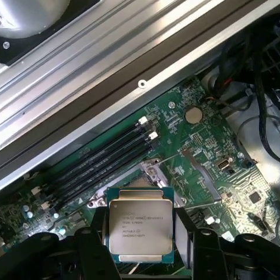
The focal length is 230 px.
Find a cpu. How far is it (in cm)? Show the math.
Pixel: (139, 228)
Endpoints: (140, 188), (140, 262)
Span in the image = 262 - 188 = 74 px
Actual span ≈ 4.2 cm
Distance = focal length * actual span / span in the image = 230 * 4.2 / 74 = 13.1 cm
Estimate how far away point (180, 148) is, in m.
0.276
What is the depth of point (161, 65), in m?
0.125
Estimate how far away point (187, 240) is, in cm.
10.8
